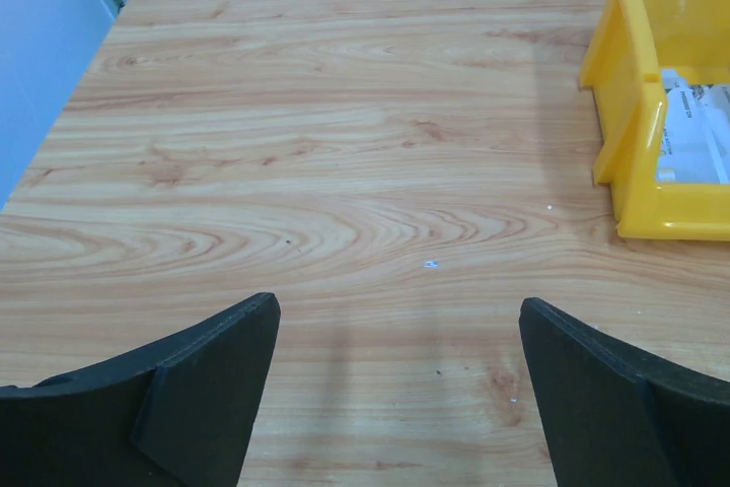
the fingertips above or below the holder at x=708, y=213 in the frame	below
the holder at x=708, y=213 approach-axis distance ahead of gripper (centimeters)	7.2
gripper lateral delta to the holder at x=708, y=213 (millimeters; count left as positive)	-154
